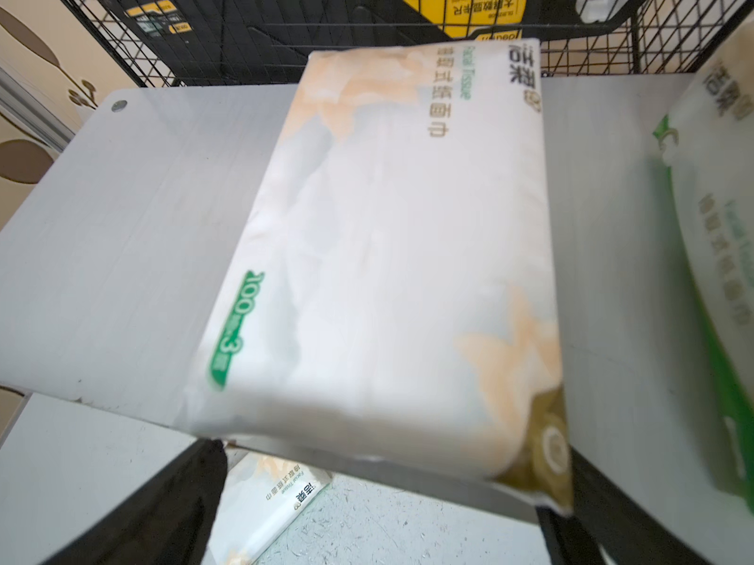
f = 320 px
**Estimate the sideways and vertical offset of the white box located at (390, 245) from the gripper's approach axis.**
0.005 meters to the right and 0.057 meters up

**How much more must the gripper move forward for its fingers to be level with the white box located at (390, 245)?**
0.018 meters

